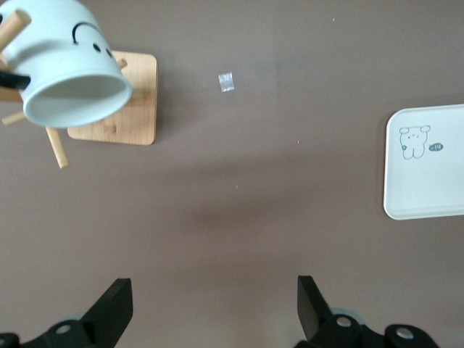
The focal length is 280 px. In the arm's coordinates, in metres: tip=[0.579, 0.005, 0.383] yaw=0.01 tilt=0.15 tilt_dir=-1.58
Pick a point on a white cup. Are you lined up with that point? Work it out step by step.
White cup: pixel (68, 69)
Going straight down, the gripper lands at: (229, 161)
Offset right in the image ≈ -0.123 m
Offset up in the image ≈ 0.133 m
Image right, in the arm's axes = (cos(yaw), sin(yaw)) = (cos(0.01), sin(0.01)) = (1.000, 0.010)
Image up, in the arm's axes = (-sin(yaw), cos(yaw)) = (-0.010, 1.000)
Move = offset right * image right + offset up * image up = -0.123 * (1.000, 0.010) + 0.133 * (-0.010, 1.000) = (-0.124, 0.132) m
New position = tip + move = (0.579, 0.005) + (-0.124, 0.132) = (0.455, 0.137) m
Length of the move = sqrt((-0.124)^2 + 0.132^2) = 0.181 m
Lined up (within 0.02 m)? 0.181 >= 0.02, so no
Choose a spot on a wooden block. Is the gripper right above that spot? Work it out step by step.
Wooden block: pixel (133, 125)
Going straight down, the gripper lands at: (229, 161)
Offset right in the image ≈ -0.178 m
Offset up in the image ≈ 0.074 m
Image right, in the arm's axes = (cos(yaw), sin(yaw)) = (cos(0.01), sin(0.01)) = (1.000, 0.010)
Image up, in the arm's axes = (-sin(yaw), cos(yaw)) = (-0.010, 1.000)
Move = offset right * image right + offset up * image up = -0.178 * (1.000, 0.010) + 0.074 * (-0.010, 1.000) = (-0.179, 0.072) m
New position = tip + move = (0.579, 0.005) + (-0.179, 0.072) = (0.400, 0.077) m
Length of the move = sqrt((-0.179)^2 + 0.072^2) = 0.193 m
Lined up (within 0.02 m)? 0.193 >= 0.02, so no
